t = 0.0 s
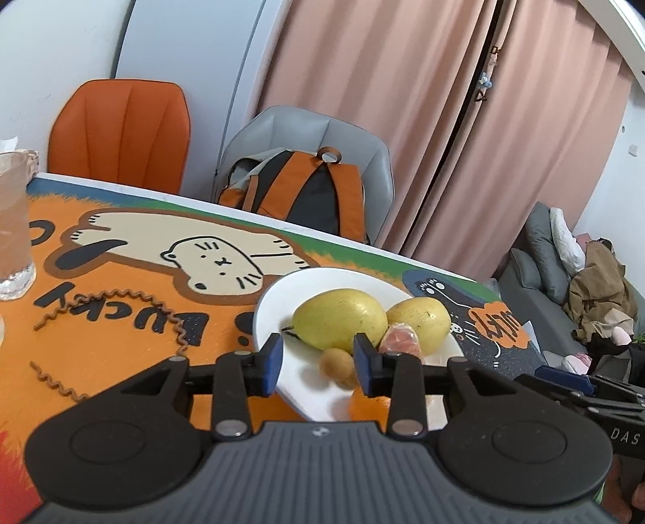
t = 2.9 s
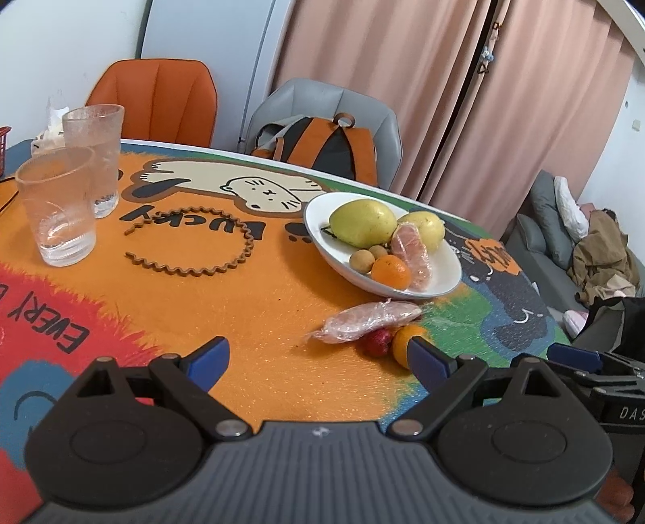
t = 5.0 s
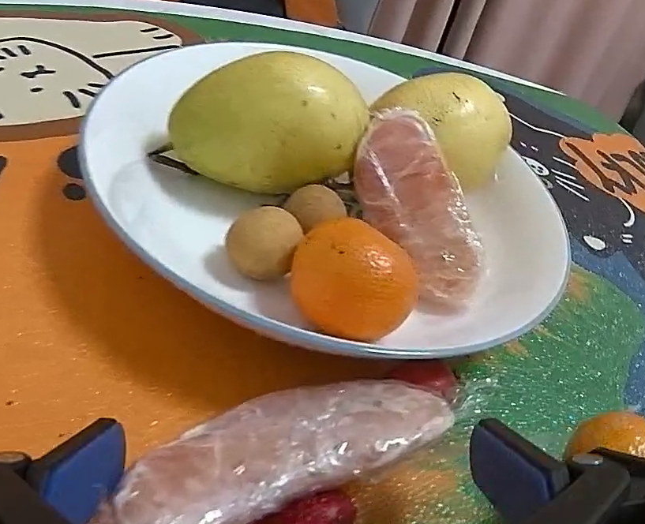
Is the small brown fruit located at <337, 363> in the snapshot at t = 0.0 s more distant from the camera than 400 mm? no
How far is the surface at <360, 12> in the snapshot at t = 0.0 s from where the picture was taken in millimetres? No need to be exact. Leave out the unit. 1028
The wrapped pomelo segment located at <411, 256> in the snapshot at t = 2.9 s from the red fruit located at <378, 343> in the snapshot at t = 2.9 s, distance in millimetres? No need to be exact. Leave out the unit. 129
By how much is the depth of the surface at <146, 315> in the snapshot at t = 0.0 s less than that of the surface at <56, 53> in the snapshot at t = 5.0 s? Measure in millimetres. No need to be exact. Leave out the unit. 87
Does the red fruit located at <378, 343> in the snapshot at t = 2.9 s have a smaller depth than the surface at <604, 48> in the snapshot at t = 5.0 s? yes
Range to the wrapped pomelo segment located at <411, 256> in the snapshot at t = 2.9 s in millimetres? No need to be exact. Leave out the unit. 333
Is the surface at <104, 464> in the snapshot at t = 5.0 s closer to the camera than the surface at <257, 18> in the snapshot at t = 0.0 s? yes
